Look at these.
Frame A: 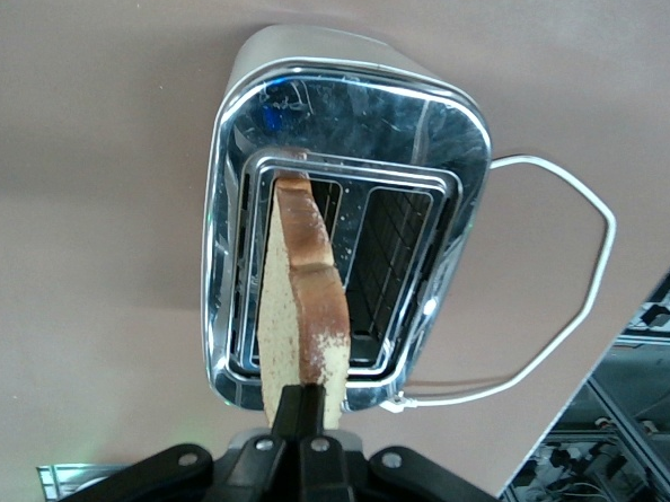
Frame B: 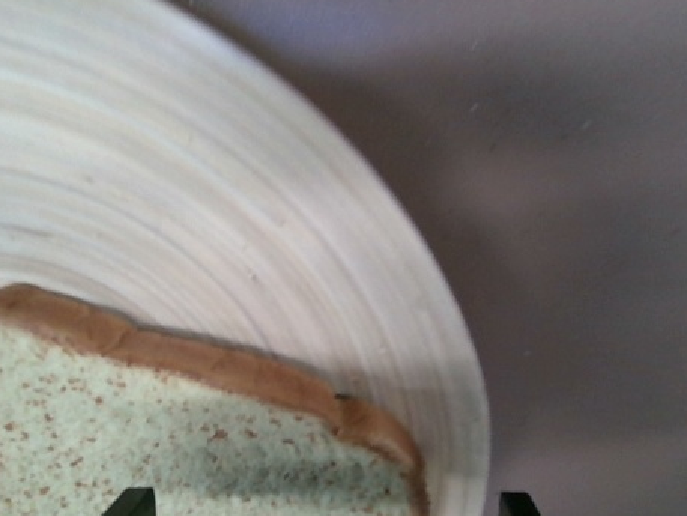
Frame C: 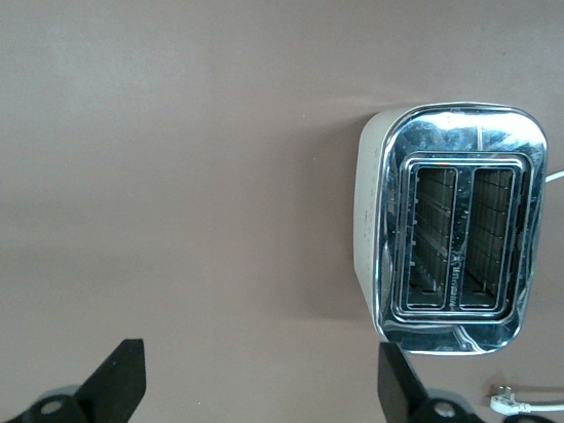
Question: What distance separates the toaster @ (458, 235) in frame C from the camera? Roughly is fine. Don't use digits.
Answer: Three hundred seventy-two millimetres.

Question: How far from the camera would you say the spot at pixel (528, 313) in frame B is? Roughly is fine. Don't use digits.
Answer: One hundred ninety-six millimetres.

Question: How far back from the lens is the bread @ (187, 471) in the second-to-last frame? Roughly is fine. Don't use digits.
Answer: One hundred seventy-two millimetres.

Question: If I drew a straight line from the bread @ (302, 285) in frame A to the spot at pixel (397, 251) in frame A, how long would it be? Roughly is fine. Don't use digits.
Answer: One hundred forty-two millimetres.

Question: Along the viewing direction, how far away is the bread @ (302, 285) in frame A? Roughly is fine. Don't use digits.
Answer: One hundred sixty millimetres.

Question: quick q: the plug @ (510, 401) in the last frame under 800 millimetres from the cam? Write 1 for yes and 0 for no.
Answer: 1

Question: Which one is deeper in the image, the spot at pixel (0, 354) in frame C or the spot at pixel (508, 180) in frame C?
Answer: The spot at pixel (0, 354) in frame C.

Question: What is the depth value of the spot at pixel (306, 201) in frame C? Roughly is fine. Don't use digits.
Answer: Five hundred fifty millimetres.

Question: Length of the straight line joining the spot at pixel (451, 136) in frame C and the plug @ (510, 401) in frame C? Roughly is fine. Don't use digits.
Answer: Four hundred seventy-one millimetres.

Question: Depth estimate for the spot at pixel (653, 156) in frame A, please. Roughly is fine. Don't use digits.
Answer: Four hundred fifty-eight millimetres.

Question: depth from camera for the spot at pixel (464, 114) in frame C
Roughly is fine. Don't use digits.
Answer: Three hundred forty-three millimetres.

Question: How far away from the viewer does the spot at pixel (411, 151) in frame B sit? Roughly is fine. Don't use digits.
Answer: One hundred seventy-eight millimetres.

